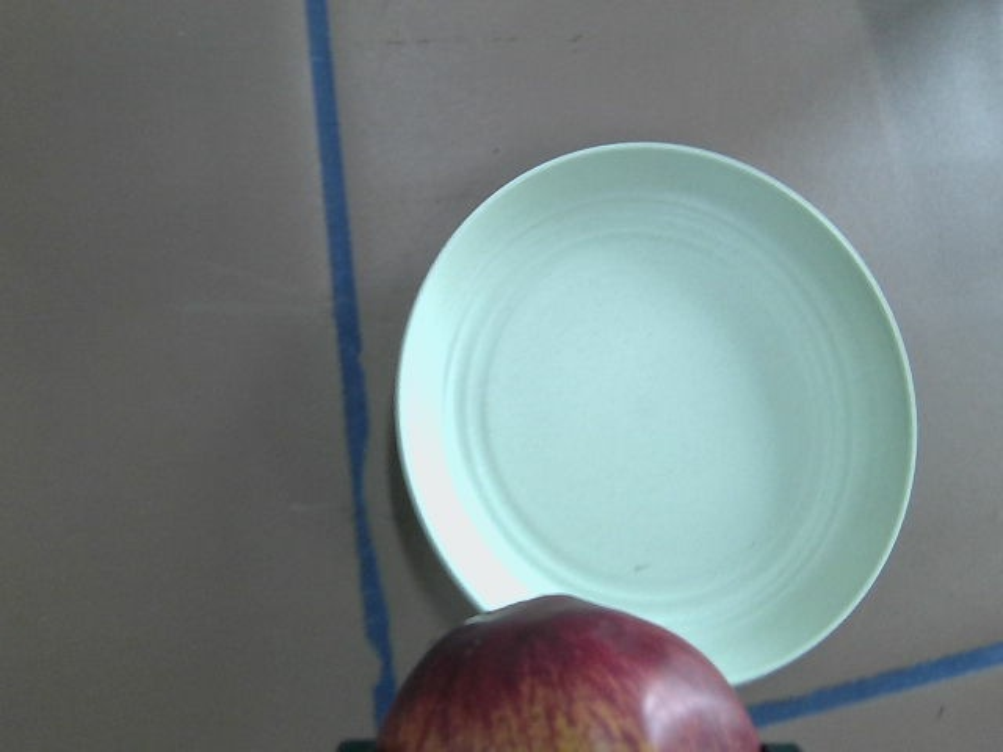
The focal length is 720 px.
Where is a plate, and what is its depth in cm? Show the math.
Location: (659, 406)
Edge pixels: (406, 326), (913, 473)
Apparent size = sqrt((913 - 406)**2 + (473 - 326)**2) = 528 px
Physical size ~ 23.0 cm
Depth = focal length * physical size / apparent size = 720 * 23.0 / 528 = 31.4 cm
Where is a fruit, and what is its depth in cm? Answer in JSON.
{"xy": [572, 682], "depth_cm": 13.9}
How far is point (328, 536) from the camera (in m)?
0.300
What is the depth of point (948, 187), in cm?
38.5
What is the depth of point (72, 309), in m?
0.299
